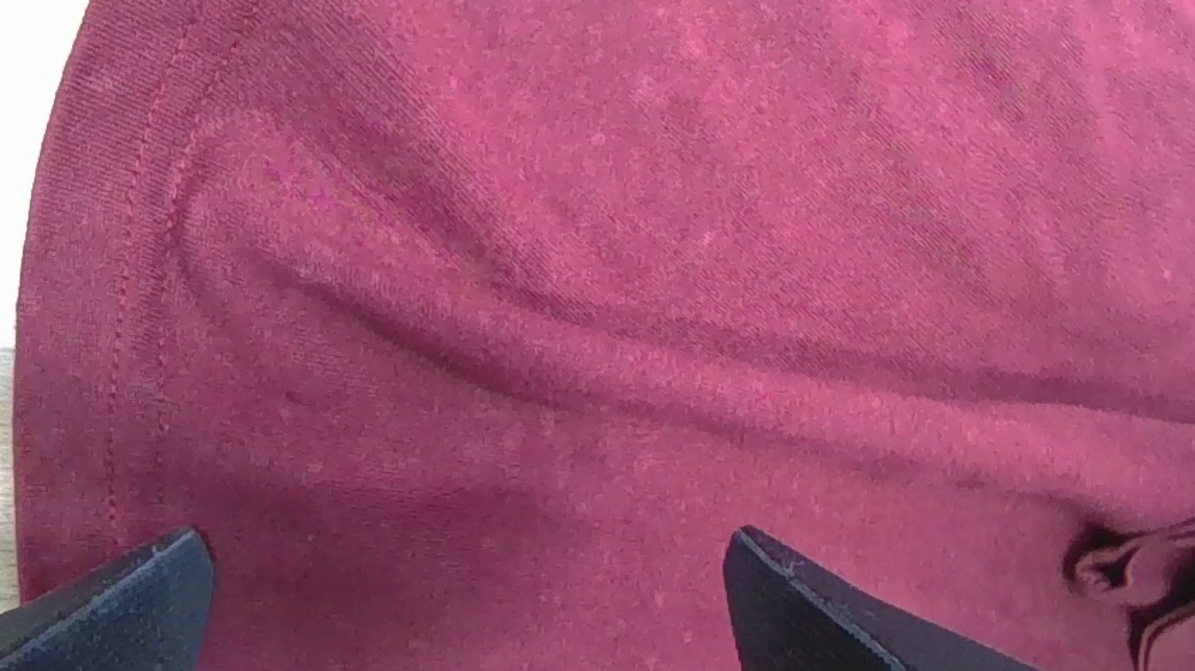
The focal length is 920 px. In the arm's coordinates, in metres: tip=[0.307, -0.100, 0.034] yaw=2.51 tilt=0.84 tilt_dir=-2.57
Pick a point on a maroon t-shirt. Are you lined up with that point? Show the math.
Maroon t-shirt: pixel (695, 235)
Going straight down, the gripper lands at: (426, 529)
Offset right in the picture ≈ 0.055 m
Offset up in the picture ≈ 0.055 m
Picture right, in the arm's axes = (cos(yaw), sin(yaw)) = (cos(2.51), sin(2.51)) = (-0.807, 0.590)
Picture up, in the arm's axes = (-sin(yaw), cos(yaw)) = (-0.590, -0.807)
Move = offset right * picture right + offset up * picture up = 0.055 * (-0.807, 0.590) + 0.055 * (-0.590, -0.807) = (-0.077, -0.012) m
Target = tip + move = (0.307, -0.100) + (-0.077, -0.012) = (0.230, -0.112) m
Distance to move = sqrt((-0.077)^2 + (-0.012)^2) = 0.078 m
Lined up (within 0.02 m)? 0.078 >= 0.02, so no
